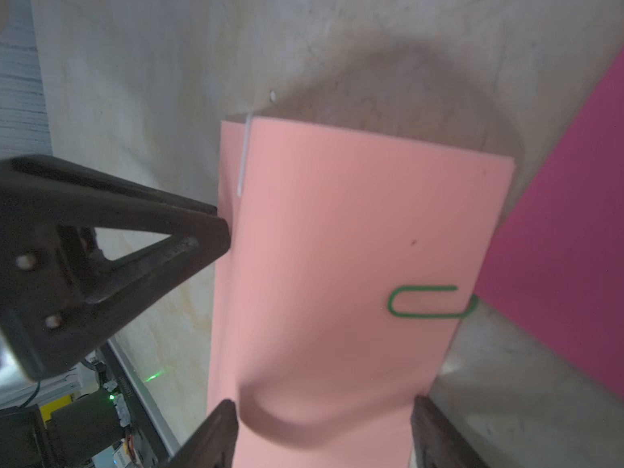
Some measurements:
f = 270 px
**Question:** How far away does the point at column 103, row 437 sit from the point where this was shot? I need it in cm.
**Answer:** 30.7

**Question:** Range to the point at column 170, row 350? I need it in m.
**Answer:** 0.230

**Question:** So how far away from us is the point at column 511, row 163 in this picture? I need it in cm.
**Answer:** 6.5

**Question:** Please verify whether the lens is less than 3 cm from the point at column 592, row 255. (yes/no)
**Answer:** no

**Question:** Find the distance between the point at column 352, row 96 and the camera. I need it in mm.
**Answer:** 90

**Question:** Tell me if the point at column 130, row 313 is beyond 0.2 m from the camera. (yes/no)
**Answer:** no

